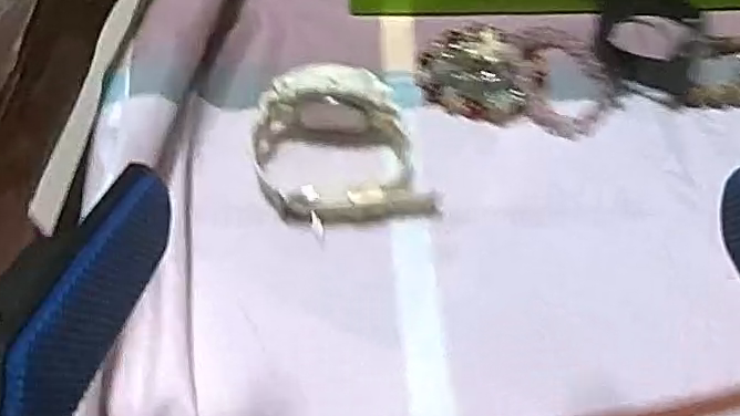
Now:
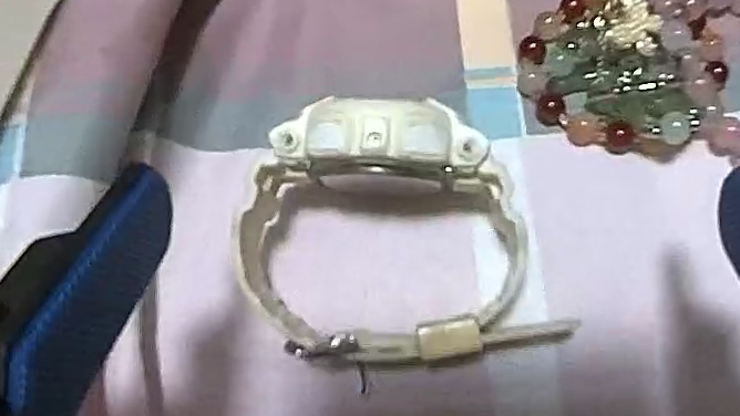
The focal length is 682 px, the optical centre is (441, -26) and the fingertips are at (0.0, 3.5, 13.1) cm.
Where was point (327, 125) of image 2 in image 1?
[305, 75]
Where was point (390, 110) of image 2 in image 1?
[340, 69]
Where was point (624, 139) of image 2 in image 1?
[478, 112]
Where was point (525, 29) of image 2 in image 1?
[422, 49]
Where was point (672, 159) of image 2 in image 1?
[507, 125]
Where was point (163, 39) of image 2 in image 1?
[205, 40]
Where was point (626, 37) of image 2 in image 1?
[482, 54]
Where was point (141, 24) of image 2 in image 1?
[195, 26]
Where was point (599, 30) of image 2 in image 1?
[466, 50]
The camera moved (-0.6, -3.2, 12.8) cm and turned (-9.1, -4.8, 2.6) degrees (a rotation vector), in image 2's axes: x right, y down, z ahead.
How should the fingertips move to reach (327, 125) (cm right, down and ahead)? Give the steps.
In image 1: (305, 75)
Lens distortion: small
Corrected for the turn = (305, 75) rotated by (9.1, 4.8, -2.6) degrees = (367, -30)
Disparity in y = -30 - 125 = -155 px
Pixels from centre = -30 - (-26) = -4 px
Depth = (focal length · move down - pixels from centre · move ahead) / disparity = (682 · (-3.2) - (-4) · 12.8) / (-155) = (-2182.4 - (-51.2)) / (-155) = -2131.2 / (-155) = 13.7 cm
Right of the camera = (x - centre x) · depth / focal length = (327 - 441) · 13.7 / 682 = -2.3 cm
Down from the camera = (y - centre y) · depth / focal length = (125 - (-26)) · 13.7 / 682 = 3.0 cm
Offset = (right, down, depth) - fingertips = (-2.3, 3.0, 13.7) - (0.0, 3.5, 13.1) = (-2.3, -0.5, 0.6) cm
Would closing now pinch that exact spot? maybe
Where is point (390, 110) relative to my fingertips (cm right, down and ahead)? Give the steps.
In image 1: (340, 69)
Lens distortion: small
Corrected for the turn = (340, 69) rotated by (9.1, 4.8, -2.6) degrees = (400, -37)
Disparity in y = -37 - 110 = -147 px
Pixels from centre = -37 - (-26) = -11 px
Depth = (focal length · move down - pixels from centre · move ahead) / disparity = (682 · (-3.2) - (-11) · 12.8) / (-147) = (-2182.4 - (-140.8)) / (-147) = -2041.6 / (-147) = 13.9 cm
Right of the camera = (x - centre x) · depth / focal length = (390 - 441) · 13.9 / 682 = -1.0 cm
Down from the camera = (y - centre y) · depth / focal length = (110 - (-26)) · 13.9 / 682 = 2.8 cm
Offset = (right, down, depth) - fingertips = (-1.0, 2.8, 13.9) - (0.0, 3.5, 13.1) = (-1.0, -0.7, 0.8) cm
Would closing now pinch that exact spot? maybe
